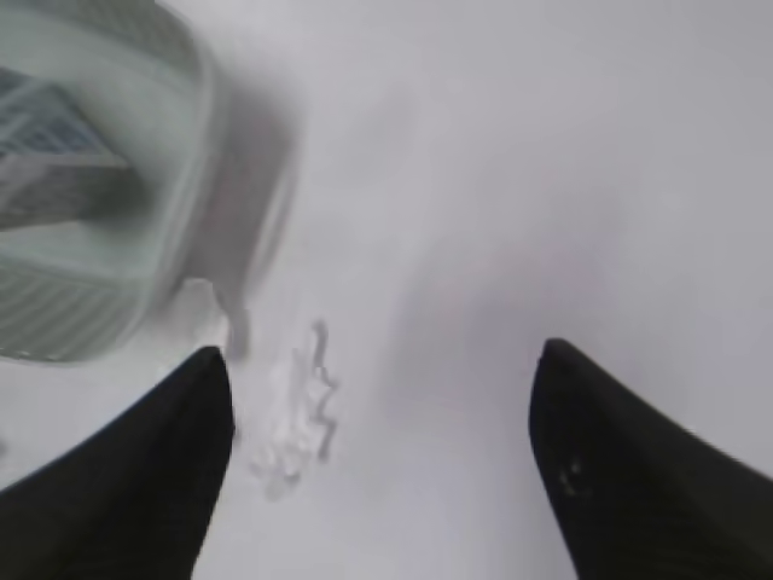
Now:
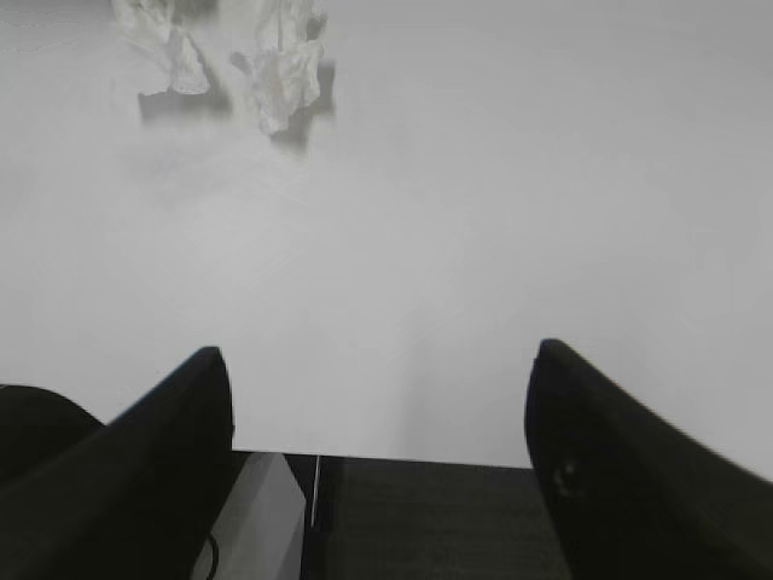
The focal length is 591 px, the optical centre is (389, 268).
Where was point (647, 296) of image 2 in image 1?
out of view
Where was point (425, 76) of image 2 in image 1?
[416, 466]
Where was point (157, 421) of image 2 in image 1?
on the gripper
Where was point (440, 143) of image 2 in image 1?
[414, 520]
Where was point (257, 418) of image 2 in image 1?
out of view
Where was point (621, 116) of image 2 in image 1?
hidden
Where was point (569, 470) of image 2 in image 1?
on the gripper
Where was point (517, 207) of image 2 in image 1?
out of view
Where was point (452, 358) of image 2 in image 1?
out of view
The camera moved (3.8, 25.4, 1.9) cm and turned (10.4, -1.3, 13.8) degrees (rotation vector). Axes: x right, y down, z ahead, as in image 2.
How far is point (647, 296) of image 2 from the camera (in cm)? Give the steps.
In image 1: out of view, so can't triangulate
Estimated depth ≈ 29.0 cm
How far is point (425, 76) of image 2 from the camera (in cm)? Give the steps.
In image 1: (416, 466)
Lens distortion: small
Without the rotation = (416, 466) rotated by (-10.4, 1.3, -13.8) degrees = (496, 579)
Parallax in y = 579 − 76 = 503 px
Pixels from centre = 579 − 268 = 311 px
Depth = (focal length × move down − pixels from centre × move ahead) ÷ parallax = (591 × 25.4 − 311 × 1.9) ÷ 503 = (15011.4 − 590.9) ÷ 503 = 14420.5 ÷ 503 = 28.7 cm
